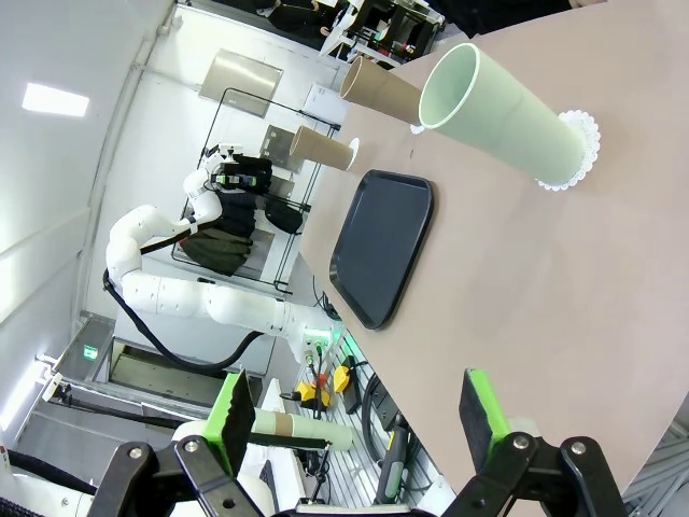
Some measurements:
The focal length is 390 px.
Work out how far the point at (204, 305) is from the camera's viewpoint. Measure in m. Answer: 1.04
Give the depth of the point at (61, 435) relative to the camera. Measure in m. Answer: 2.46
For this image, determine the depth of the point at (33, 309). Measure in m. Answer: 2.70
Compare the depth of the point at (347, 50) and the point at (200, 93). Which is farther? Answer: point at (200, 93)
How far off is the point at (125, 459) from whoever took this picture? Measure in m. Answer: 0.09
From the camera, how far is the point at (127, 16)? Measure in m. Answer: 2.59
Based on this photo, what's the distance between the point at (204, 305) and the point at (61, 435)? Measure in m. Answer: 2.77
